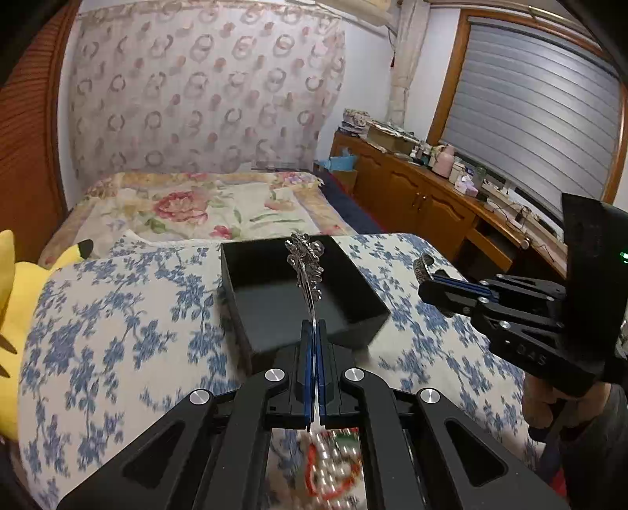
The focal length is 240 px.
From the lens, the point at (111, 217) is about 69.2 centimeters away.
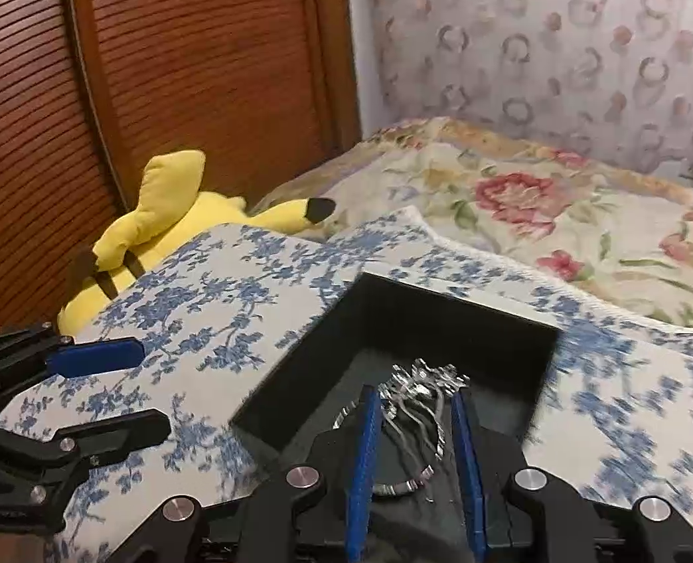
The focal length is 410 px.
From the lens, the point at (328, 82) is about 122.7 centimeters away.
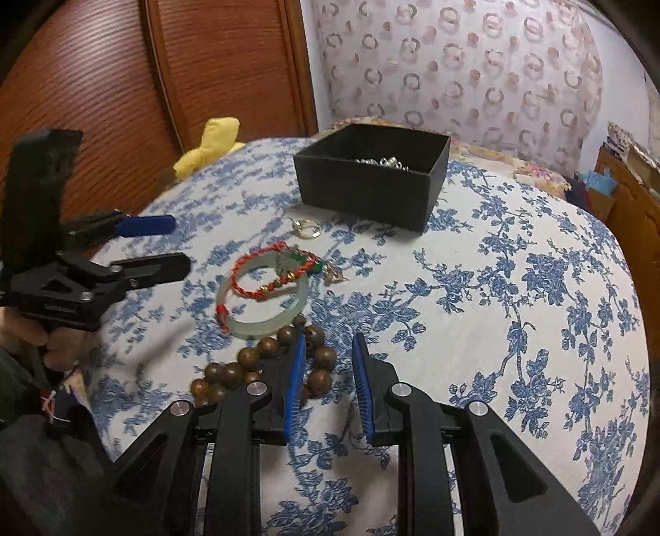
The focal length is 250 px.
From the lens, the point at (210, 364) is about 13.7 centimeters away.
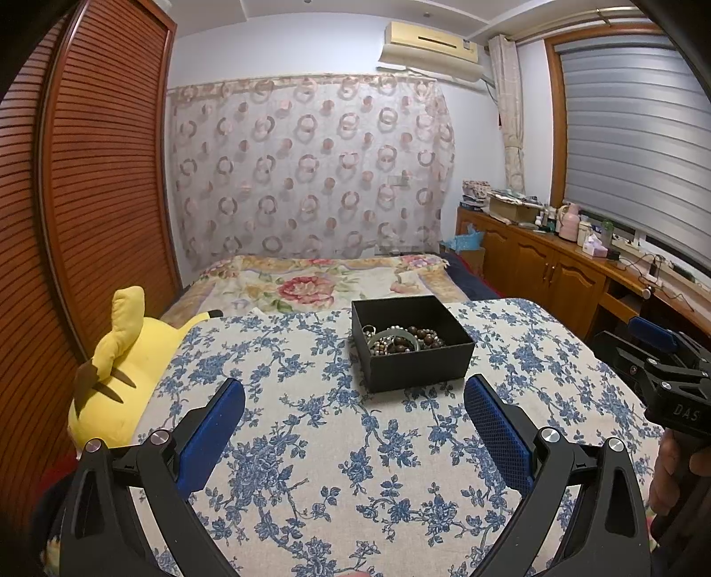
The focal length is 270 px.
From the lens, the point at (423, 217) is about 218.3 centimeters away.
